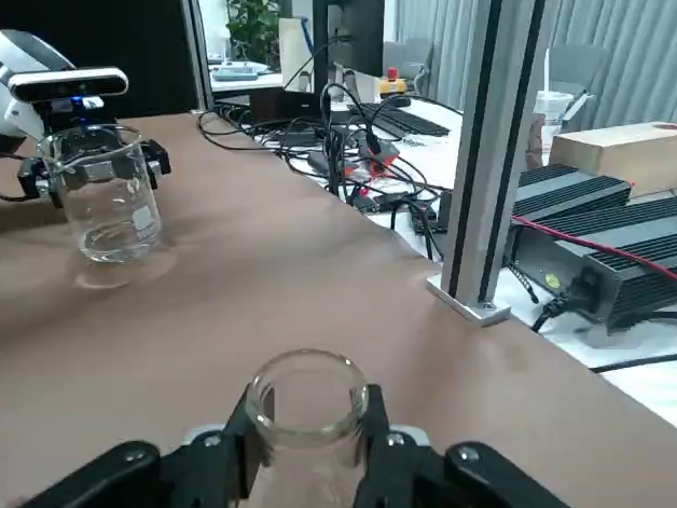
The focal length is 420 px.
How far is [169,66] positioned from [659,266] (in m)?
1.305

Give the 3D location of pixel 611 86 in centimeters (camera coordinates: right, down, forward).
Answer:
(216.4, -132.4, 328.7)

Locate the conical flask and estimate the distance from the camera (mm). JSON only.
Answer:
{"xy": [307, 472], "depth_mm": 126}

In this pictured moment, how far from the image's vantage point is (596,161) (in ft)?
2.045

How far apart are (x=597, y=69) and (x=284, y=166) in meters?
3.360

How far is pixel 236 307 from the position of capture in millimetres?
409

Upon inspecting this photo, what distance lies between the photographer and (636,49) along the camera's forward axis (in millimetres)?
3105

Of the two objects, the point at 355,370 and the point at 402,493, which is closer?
the point at 402,493

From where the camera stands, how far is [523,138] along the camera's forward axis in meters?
0.331

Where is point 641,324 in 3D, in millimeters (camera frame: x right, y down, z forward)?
(286, 66, 389)

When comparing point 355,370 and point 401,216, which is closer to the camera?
point 355,370

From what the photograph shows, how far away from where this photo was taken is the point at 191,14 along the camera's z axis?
3.986ft

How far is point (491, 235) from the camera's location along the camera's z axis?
1.197ft

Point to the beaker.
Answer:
[106,202]

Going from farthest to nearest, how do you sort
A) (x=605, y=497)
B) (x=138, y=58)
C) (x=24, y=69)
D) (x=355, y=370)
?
(x=138, y=58), (x=24, y=69), (x=605, y=497), (x=355, y=370)

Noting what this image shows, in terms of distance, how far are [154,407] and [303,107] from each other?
2.903 feet

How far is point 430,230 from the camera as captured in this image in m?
0.505

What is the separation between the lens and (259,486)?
0.434 ft

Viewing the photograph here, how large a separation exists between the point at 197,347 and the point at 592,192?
517 millimetres
